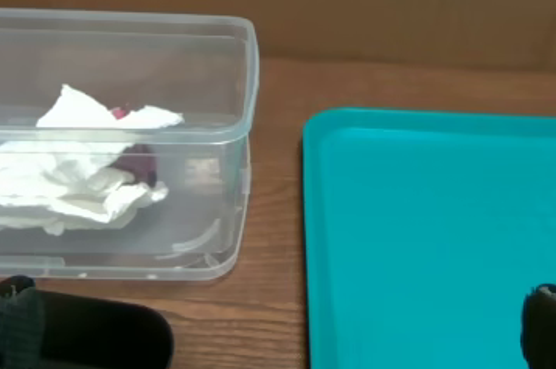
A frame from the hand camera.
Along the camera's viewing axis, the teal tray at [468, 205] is 0.387 meters out.
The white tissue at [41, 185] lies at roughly 0.298 meters from the camera.
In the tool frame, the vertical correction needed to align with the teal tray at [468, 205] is 0.152 meters down.
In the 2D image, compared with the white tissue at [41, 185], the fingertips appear lower.
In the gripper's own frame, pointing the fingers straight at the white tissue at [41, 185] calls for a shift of 0.145 meters to the left and 0.090 meters down.
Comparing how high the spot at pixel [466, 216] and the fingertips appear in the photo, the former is higher.
